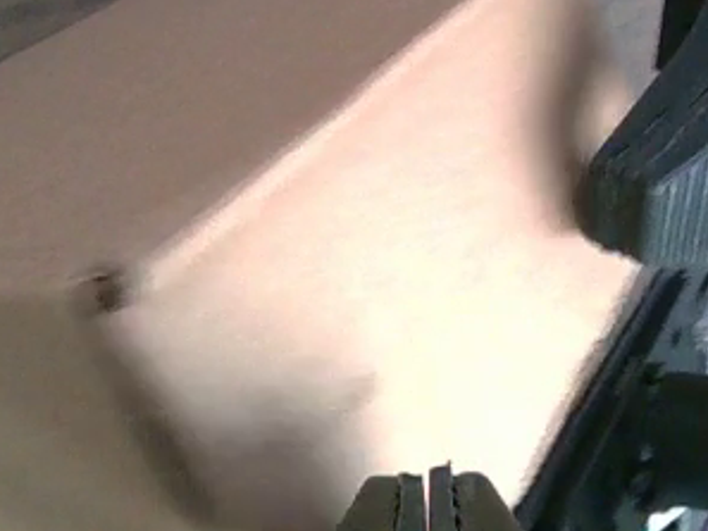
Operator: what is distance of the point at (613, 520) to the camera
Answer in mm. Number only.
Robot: 407
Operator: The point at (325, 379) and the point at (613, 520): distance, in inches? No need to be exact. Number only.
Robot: 14
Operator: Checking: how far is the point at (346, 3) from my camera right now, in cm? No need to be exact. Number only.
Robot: 14
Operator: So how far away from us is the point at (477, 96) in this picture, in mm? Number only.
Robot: 121
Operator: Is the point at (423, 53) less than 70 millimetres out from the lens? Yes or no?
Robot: no
